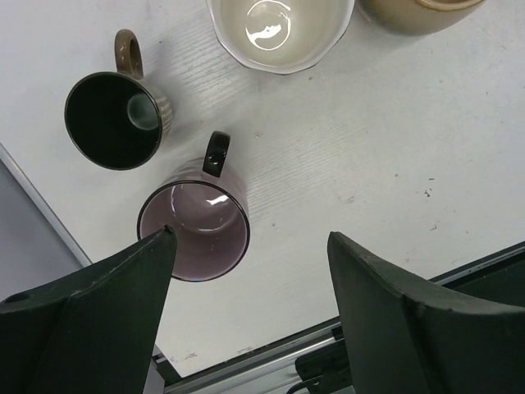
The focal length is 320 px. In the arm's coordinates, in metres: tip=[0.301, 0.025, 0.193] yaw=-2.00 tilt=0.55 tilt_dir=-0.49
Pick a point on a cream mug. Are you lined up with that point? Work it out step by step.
Cream mug: pixel (281, 37)
Where the gripper would land: (251, 156)
Error right in the image ≈ 0.027 m
Error up in the image ≈ 0.108 m
Image right, in the arm's axes = (cos(yaw), sin(yaw)) = (cos(-2.00), sin(-2.00)) = (-0.416, -0.909)
Image up, in the arm's axes = (-sin(yaw), cos(yaw)) = (0.909, -0.416)
Move = error right · image right + error up · image up = 0.027 · (-0.416, -0.909) + 0.108 · (0.909, -0.416) = (0.087, -0.069) m
Goal = tip + move = (0.301, 0.025) + (0.087, -0.069) = (0.388, -0.044) m
Distance to move = √(0.087² + (-0.069)²) = 0.111 m
Lined up (within 0.02 m)? 0.111 ≥ 0.02, so no
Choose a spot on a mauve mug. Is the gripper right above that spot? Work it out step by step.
Mauve mug: pixel (201, 201)
Where the gripper would land: (251, 156)
Error right in the image ≈ -0.053 m
Error up in the image ≈ -0.046 m
Image right, in the arm's axes = (cos(yaw), sin(yaw)) = (cos(-2.00), sin(-2.00)) = (-0.416, -0.909)
Image up, in the arm's axes = (-sin(yaw), cos(yaw)) = (0.909, -0.416)
Move = error right · image right + error up · image up = -0.053 · (-0.416, -0.909) + (-0.046) · (0.909, -0.416) = (-0.020, 0.067) m
Goal = tip + move = (0.301, 0.025) + (-0.020, 0.067) = (0.281, 0.092) m
Distance to move = √((-0.020)² + 0.067²) = 0.070 m
Lined up (within 0.02 m)? 0.070 ≥ 0.02, so no
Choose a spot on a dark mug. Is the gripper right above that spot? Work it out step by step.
Dark mug: pixel (119, 115)
Where the gripper would land: (251, 156)
Error right in the image ≈ -0.117 m
Error up in the image ≈ 0.042 m
Image right, in the arm's axes = (cos(yaw), sin(yaw)) = (cos(-2.00), sin(-2.00)) = (-0.416, -0.909)
Image up, in the arm's axes = (-sin(yaw), cos(yaw)) = (0.909, -0.416)
Move = error right · image right + error up · image up = -0.117 · (-0.416, -0.909) + 0.042 · (0.909, -0.416) = (0.087, 0.089) m
Goal = tip + move = (0.301, 0.025) + (0.087, 0.089) = (0.388, 0.114) m
Distance to move = √(0.087² + 0.089²) = 0.124 m
Lined up (within 0.02 m)? 0.124 ≥ 0.02, so no
